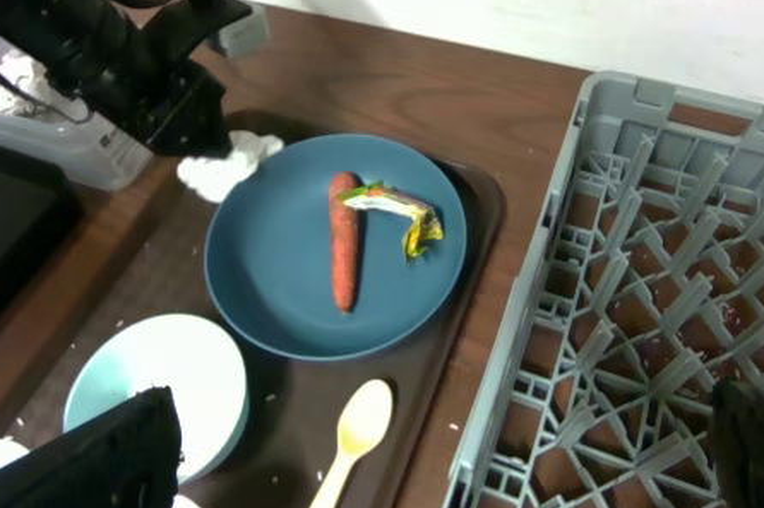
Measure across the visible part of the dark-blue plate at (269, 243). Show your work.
Real size ≈ 20.2 cm
Opposite edges: (246, 338), (425, 159)
Size in the image = √((425 − 246)² + (338 − 159)²) = 253 px
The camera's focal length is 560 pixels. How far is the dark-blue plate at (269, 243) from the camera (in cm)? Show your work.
Depth = focal length × real size ÷ size in the image = 560 × 20.2 ÷ 253 = 44.7 cm
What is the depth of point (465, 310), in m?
0.445
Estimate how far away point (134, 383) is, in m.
0.405
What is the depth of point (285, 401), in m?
0.409
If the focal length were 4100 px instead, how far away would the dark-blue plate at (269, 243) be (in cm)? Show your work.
Depth = focal length × real size ÷ size in the image = 4100 × 20.2 ÷ 253 = 327.4 cm
